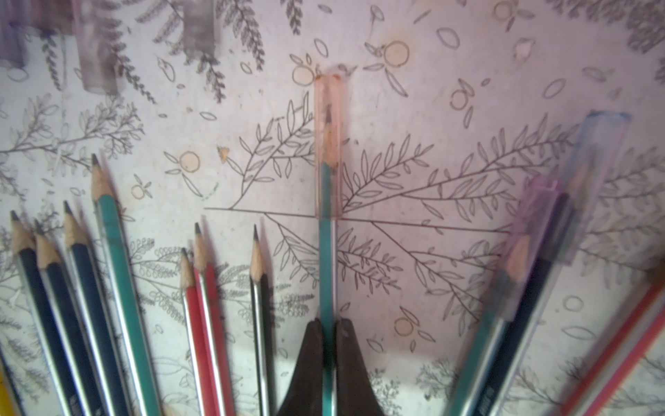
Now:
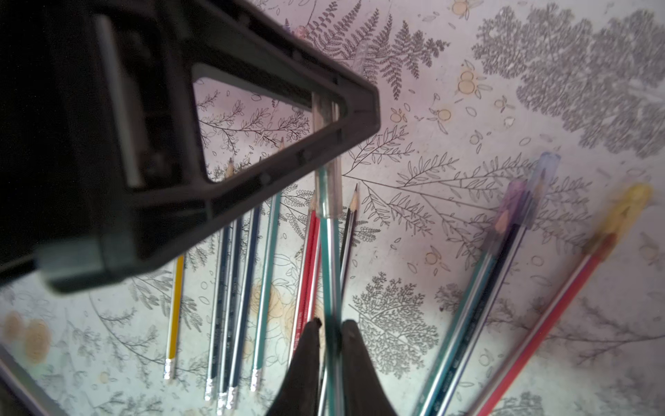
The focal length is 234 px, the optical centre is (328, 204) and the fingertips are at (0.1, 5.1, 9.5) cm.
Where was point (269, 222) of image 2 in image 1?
[124, 309]
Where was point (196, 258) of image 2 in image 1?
[31, 384]
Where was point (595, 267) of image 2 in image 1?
out of view
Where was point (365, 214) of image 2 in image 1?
[283, 272]
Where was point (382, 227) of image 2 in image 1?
[317, 290]
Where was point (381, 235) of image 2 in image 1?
[317, 303]
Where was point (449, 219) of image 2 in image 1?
[426, 258]
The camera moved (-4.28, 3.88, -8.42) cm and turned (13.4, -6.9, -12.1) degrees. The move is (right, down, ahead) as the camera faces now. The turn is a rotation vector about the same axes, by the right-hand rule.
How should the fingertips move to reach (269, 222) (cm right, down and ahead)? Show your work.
Same point in image 1: (124, 309)
Lens distortion: small
Corrected for the turn = (124, 309) rotated by (-13.4, 6.9, 12.1) degrees = (127, 322)
Parallax in x = 127 - 269 = -142 px
Pixels from centre = 127 - 328 = -201 px
Depth = (focal length * move right - pixels from centre * move ahead) / parallax = (234 * (-4.28) - (-201) * (-8.42)) / (-142) = (-1001.52 - 1692.42) / (-142) = -2693.94 / (-142) = 19.0 cm
Right of the camera: about -4.7 cm
Down from the camera: about 1.3 cm
Offset = (right, down, depth) - fingertips = (-4.7, 1.3, 19.0) - (0.1, 5.1, 9.5) = (-4.8, -3.8, 9.5) cm
Between the fingers? no
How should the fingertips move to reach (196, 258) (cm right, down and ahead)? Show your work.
Same point in image 1: (31, 384)
Lens distortion: small
Corrected for the turn = (31, 384) rotated by (-13.4, 6.9, 12.1) degrees = (16, 378)
Parallax in x = 16 - 196 = -180 px
Pixels from centre = 16 - 328 = -312 px
Depth = (focal length * move right - pixels from centre * move ahead) / parallax = (234 * (-4.28) - (-312) * (-8.42)) / (-180) = (-1001.52 - 2627.04) / (-180) = -3628.56 / (-180) = 20.2 cm
Right of the camera: about -11.4 cm
Down from the camera: about 4.3 cm
Offset = (right, down, depth) - fingertips = (-11.4, 4.3, 20.2) - (0.1, 5.1, 9.5) = (-11.5, -0.8, 10.7) cm
Between the fingers? no
